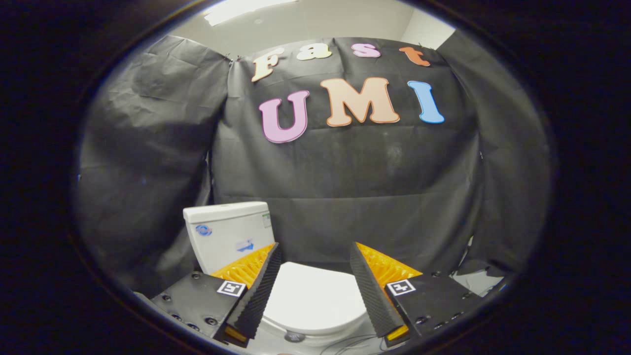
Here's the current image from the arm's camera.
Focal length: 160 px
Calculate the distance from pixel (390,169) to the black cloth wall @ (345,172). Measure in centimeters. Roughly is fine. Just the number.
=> 20
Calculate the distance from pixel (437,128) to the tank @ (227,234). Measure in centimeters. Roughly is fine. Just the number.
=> 101
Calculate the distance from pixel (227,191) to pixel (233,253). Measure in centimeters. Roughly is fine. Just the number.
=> 48
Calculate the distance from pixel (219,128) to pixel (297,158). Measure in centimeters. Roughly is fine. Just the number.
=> 59
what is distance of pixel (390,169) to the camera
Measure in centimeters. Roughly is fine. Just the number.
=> 66
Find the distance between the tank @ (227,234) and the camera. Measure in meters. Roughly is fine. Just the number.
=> 0.45
